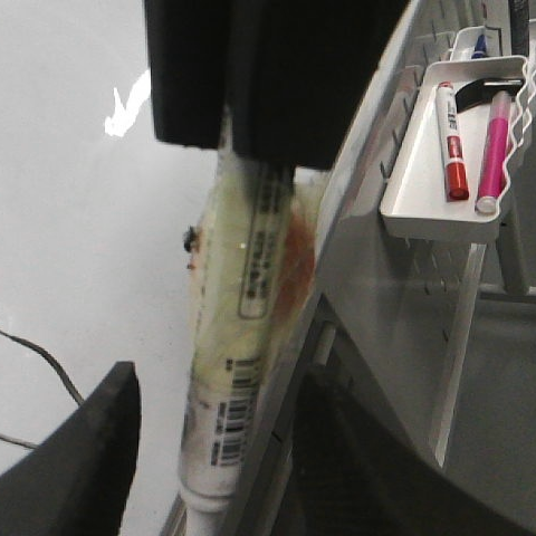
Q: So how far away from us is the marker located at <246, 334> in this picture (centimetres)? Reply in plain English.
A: It's roughly 10.9 cm from the lens.
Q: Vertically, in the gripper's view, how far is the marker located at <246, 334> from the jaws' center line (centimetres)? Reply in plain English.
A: Move 1.7 cm up.
